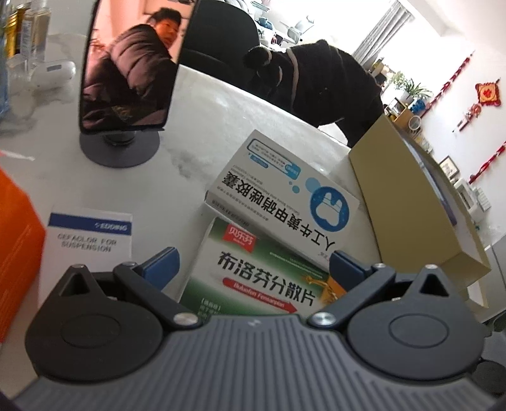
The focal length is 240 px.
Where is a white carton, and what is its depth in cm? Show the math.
Pixel: (266, 189)
Endpoints: (227, 164), (345, 241)
Span in pixels = sqrt((345 - 227)^2 + (241 - 164)^2) = 141 px
Actual span ≈ 12.8 cm
Distance from the camera = focal length * actual span / span in pixels = 240 * 12.8 / 141 = 21.8 cm
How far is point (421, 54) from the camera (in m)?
2.71
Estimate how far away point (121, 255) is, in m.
0.12
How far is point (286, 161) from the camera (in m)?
0.22
